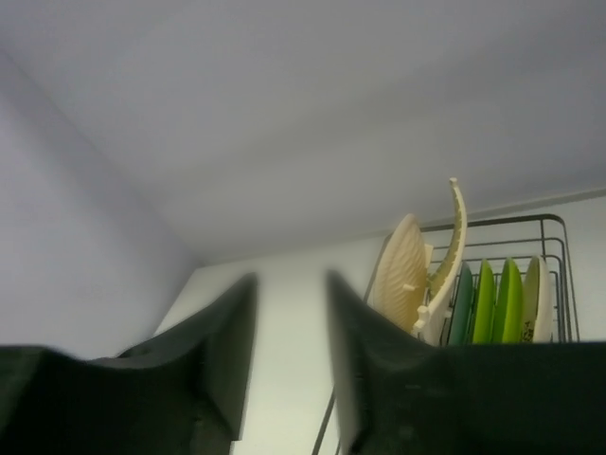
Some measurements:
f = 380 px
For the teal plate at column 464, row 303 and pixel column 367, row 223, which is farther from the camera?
Pixel column 367, row 223
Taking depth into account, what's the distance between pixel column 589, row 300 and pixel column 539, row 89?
~30.8 centimeters
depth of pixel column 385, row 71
~60.1 centimeters
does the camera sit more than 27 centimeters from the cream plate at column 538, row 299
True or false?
True
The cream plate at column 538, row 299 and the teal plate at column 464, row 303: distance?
~7.1 centimeters
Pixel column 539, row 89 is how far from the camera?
~55.0 centimeters
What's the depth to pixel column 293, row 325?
~70.6 centimeters
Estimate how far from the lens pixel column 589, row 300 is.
~47.7 centimeters
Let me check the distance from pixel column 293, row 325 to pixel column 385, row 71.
~47.3 centimeters
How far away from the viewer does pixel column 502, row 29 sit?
~51.2 centimeters
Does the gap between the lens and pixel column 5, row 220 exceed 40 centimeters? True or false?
True
